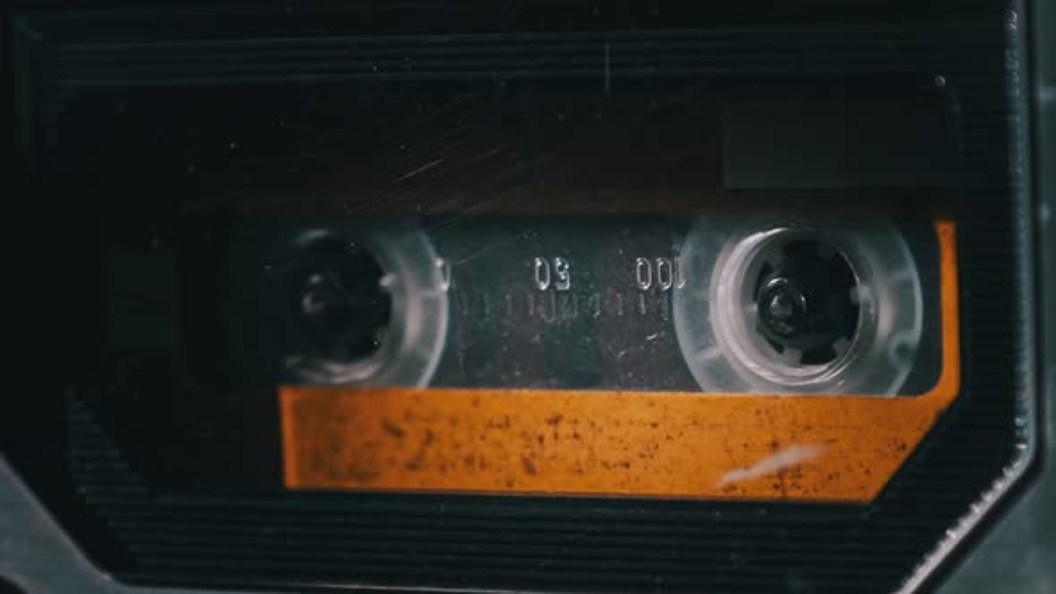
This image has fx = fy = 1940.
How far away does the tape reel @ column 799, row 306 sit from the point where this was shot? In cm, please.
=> 17.0
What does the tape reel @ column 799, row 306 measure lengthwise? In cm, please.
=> 2.2
